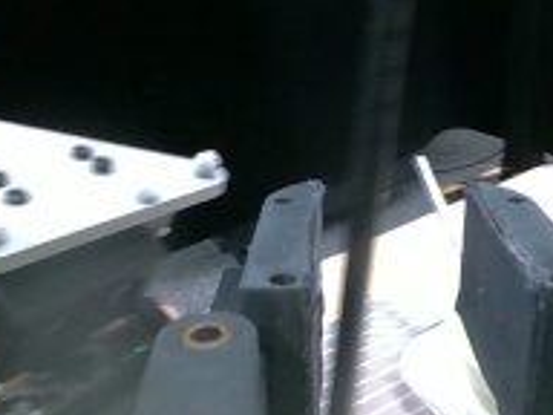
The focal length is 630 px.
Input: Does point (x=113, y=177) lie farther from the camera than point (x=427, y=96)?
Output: No
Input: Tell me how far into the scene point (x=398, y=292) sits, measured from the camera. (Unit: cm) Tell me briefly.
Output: Estimated at 47.6 centimetres.
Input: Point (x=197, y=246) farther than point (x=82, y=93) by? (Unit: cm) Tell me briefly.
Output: Approximately 23.2 centimetres.
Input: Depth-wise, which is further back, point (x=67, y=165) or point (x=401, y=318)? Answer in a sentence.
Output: Point (x=401, y=318) is deeper.
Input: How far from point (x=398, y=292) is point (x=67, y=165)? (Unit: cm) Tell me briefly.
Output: Straight line: 36.9 centimetres.
